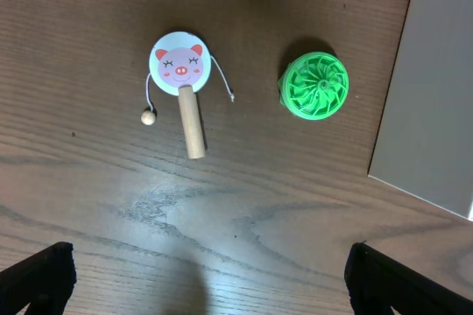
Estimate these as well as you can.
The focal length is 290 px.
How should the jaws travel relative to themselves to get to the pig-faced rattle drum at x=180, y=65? In the tool frame, the pig-faced rattle drum at x=180, y=65 is offset from the fingertips by 0.8 inches left, 1.5 inches up and 6.5 inches forward.
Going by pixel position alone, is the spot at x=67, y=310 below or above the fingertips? In the picture, the spot at x=67, y=310 is below the fingertips.
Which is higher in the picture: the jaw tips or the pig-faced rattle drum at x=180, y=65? The pig-faced rattle drum at x=180, y=65 is higher in the picture.
